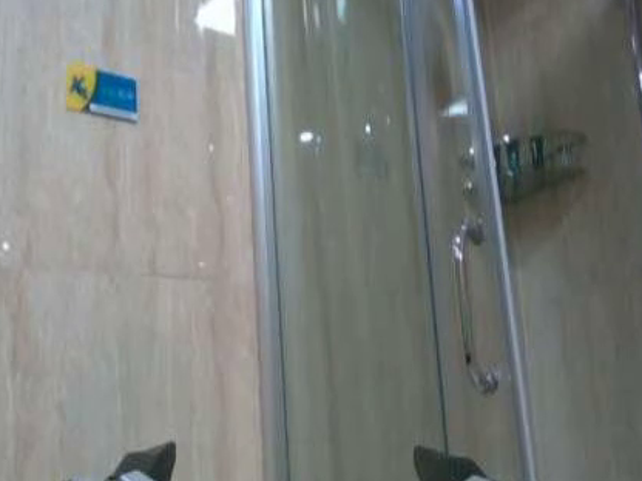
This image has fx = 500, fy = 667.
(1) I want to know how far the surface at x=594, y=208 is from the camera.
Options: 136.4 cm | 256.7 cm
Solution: 136.4 cm
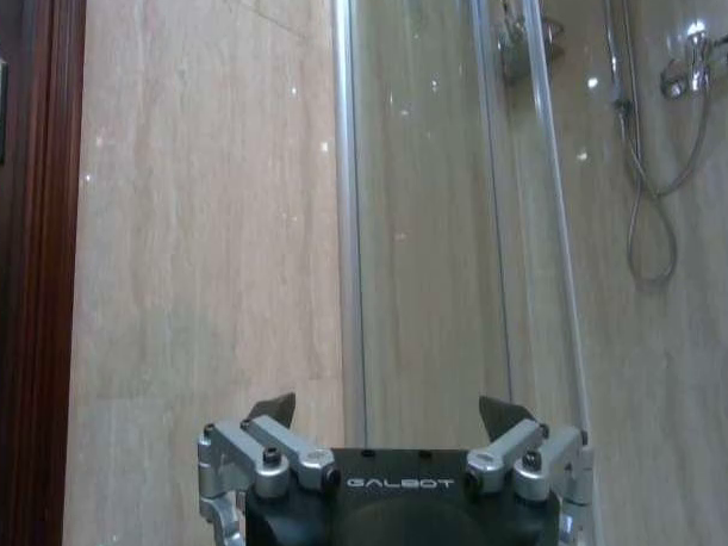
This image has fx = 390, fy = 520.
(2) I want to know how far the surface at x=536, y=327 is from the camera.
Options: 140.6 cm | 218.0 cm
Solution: 140.6 cm
